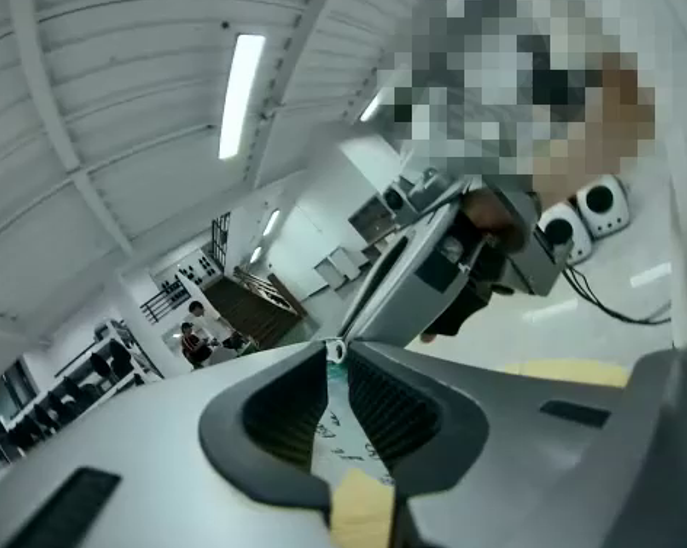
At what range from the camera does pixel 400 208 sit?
0.167m

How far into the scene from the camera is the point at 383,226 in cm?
383.2

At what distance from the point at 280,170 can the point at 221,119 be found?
2.424 metres

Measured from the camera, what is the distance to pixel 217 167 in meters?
2.480

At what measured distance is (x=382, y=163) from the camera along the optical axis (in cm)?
380.9

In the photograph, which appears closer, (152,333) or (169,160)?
(169,160)

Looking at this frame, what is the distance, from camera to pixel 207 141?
1937mm

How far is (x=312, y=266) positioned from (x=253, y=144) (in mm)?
3540

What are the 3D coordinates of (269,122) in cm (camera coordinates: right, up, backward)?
(-91.7, 184.0, -222.1)

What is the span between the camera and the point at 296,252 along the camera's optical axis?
18.555ft

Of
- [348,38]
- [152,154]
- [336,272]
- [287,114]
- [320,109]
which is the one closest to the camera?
[152,154]

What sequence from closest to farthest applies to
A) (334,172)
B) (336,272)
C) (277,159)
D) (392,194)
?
(392,194) → (277,159) → (334,172) → (336,272)

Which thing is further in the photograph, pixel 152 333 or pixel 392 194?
pixel 152 333

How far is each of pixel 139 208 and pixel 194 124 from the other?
4.081 feet

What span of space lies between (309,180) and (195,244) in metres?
3.119

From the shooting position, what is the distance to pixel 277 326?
5013mm

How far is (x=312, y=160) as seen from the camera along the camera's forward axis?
3.783 m

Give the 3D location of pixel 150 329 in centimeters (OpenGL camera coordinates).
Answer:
(-232.8, -76.8, -218.6)

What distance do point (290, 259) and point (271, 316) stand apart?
1.572 m

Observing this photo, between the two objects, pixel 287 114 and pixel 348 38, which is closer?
pixel 348 38

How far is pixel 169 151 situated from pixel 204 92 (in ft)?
2.402

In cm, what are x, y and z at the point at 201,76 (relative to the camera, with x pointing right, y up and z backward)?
(-121.0, 160.8, -117.9)

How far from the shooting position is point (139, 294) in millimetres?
4590
